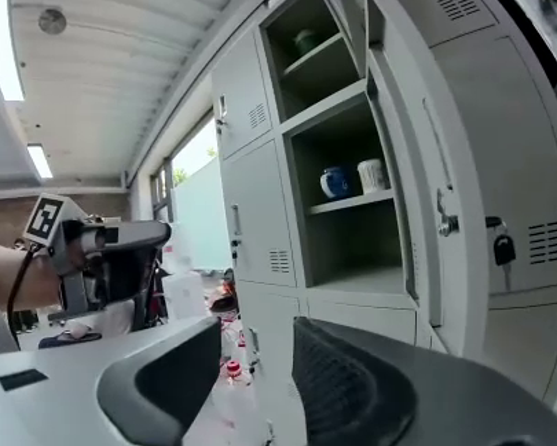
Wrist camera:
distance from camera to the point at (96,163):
3.02 metres
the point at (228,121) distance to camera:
0.71 metres
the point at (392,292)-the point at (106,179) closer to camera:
the point at (392,292)
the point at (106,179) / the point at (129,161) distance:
0.87 metres
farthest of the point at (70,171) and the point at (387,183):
the point at (70,171)
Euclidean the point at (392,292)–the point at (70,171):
5.22 metres
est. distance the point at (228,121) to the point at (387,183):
0.57 metres
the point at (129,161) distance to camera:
3.42 metres
